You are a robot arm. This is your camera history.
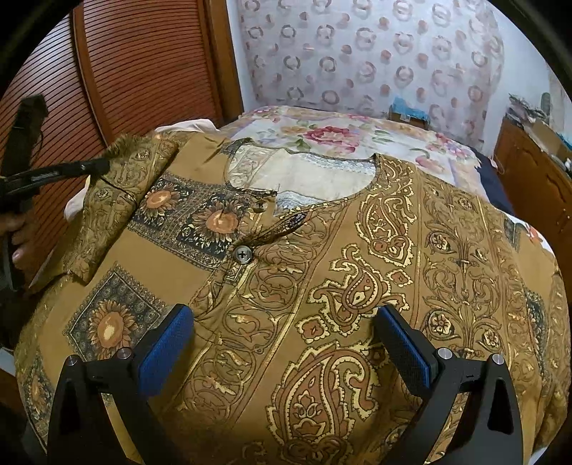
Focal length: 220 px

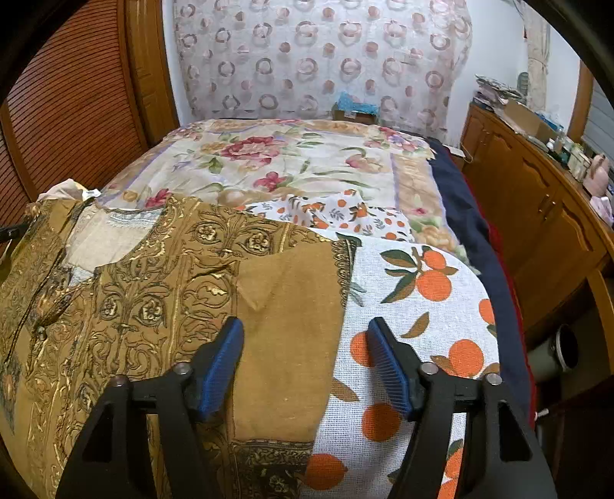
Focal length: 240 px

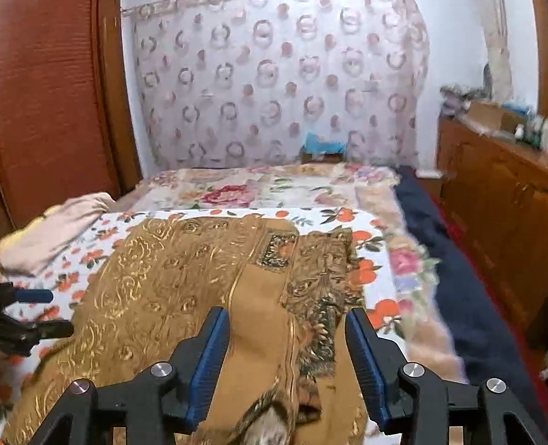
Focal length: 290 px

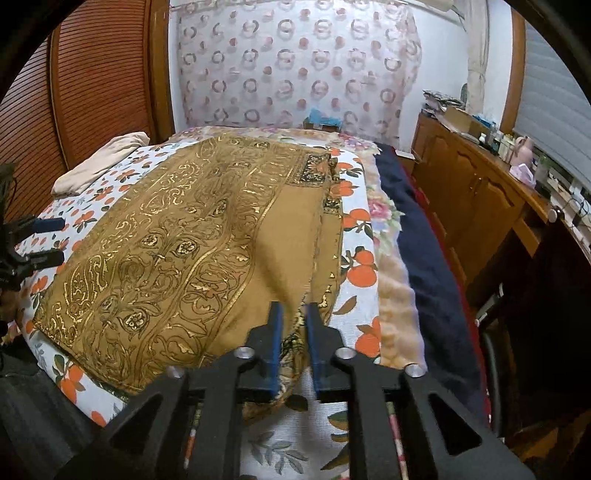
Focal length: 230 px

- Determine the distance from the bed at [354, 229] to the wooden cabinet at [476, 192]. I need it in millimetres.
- approximately 1234 mm
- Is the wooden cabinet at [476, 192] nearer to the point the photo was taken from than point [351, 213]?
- no
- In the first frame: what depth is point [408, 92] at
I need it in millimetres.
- approximately 1181 mm
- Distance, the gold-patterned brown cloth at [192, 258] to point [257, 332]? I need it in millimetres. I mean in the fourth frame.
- approximately 86 mm
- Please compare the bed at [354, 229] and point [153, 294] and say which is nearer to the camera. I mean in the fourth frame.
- point [153, 294]
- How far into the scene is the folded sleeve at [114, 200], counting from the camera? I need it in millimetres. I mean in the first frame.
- approximately 178 mm
